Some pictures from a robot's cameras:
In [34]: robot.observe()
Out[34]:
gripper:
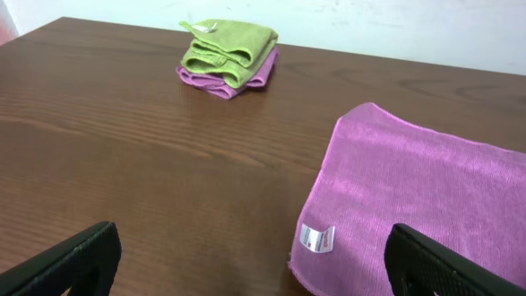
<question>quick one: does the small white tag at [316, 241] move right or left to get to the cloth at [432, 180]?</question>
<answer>Right</answer>
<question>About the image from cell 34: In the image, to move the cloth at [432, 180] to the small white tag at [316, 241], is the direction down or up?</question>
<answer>Down</answer>
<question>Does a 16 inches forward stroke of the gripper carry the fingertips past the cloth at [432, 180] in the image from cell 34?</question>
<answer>Yes</answer>
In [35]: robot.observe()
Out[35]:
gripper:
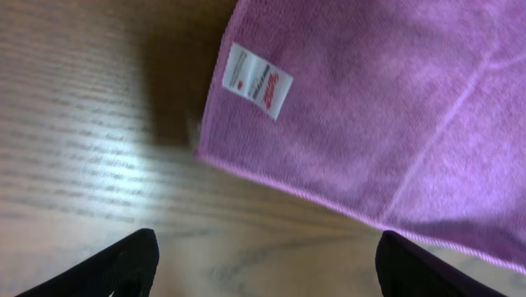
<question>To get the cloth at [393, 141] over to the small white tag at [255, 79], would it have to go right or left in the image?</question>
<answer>Left</answer>
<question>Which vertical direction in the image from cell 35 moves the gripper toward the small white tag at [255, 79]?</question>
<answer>Up</answer>
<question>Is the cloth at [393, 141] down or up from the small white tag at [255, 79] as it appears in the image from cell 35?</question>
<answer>Down</answer>
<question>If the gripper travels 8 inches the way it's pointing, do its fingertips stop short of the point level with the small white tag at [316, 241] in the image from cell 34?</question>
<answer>No</answer>
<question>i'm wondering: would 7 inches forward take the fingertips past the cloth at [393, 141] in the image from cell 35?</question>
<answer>Yes</answer>
